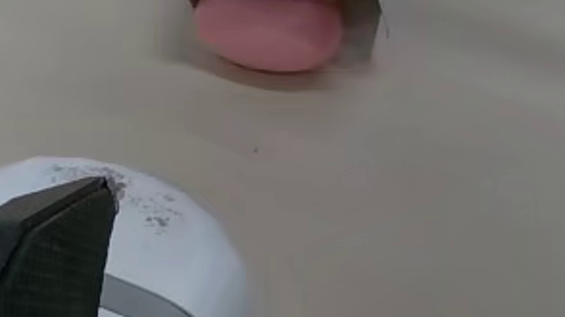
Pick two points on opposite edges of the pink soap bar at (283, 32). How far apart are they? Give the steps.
Physical size ≈ 4.5 cm
Endpoints: (196, 26), (343, 37)
Apparent size = √((343 − 196)² + (37 − 26)²) = 147 px
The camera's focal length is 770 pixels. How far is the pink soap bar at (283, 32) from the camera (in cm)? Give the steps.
Distance from the camera = focal length × physical size / apparent size = 770 × 4.5 / 147 = 23.6 cm
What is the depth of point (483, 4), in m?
0.296
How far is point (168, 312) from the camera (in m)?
0.126
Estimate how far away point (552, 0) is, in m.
0.306
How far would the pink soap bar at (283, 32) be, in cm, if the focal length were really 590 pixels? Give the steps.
Distance from the camera = focal length × physical size / apparent size = 590 × 4.5 / 147 = 18.1 cm
